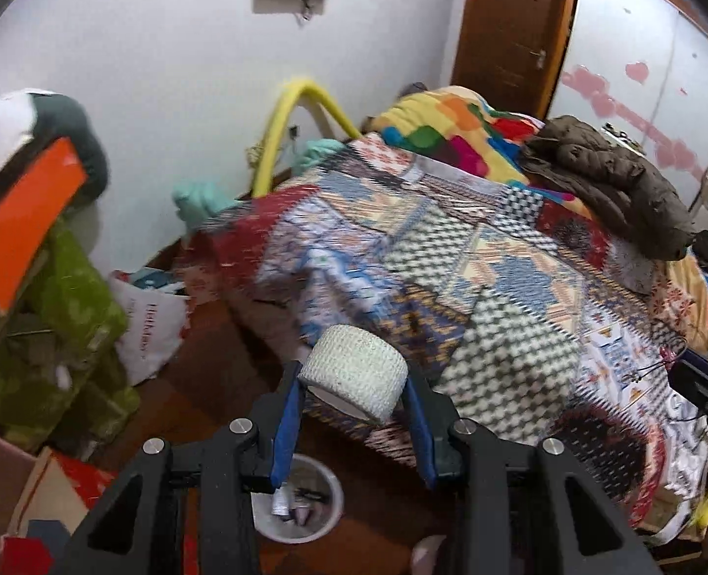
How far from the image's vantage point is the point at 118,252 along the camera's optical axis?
0.786 meters

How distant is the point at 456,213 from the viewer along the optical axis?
553 mm

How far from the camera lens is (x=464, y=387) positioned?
1.187 feet

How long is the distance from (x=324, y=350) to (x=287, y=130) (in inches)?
53.39

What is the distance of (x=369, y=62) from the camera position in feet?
4.527

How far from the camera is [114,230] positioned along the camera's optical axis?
73.7 centimetres

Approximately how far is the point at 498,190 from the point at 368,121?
1.381 m

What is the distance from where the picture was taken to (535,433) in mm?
334

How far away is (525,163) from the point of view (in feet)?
2.278

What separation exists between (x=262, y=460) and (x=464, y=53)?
10.491 feet

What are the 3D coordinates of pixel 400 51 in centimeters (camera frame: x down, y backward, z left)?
(-158.0, -154.9, -30.9)

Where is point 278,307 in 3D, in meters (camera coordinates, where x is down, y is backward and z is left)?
(0.029, -0.440, 0.112)

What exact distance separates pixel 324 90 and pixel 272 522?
1.580 metres

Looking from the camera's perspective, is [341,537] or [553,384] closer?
[553,384]

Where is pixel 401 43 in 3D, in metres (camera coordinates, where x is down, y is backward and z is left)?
(-1.624, -1.501, -0.313)

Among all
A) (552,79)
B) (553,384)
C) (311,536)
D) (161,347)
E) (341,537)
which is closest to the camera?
(553,384)

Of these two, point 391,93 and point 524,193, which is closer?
point 524,193

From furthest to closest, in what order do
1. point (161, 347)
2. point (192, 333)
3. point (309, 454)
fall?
1. point (192, 333)
2. point (161, 347)
3. point (309, 454)

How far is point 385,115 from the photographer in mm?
780

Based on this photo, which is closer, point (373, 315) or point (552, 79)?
point (373, 315)

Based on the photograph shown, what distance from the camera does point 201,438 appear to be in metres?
0.653

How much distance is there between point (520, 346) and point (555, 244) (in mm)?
295

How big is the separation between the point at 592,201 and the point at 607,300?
0.828 ft
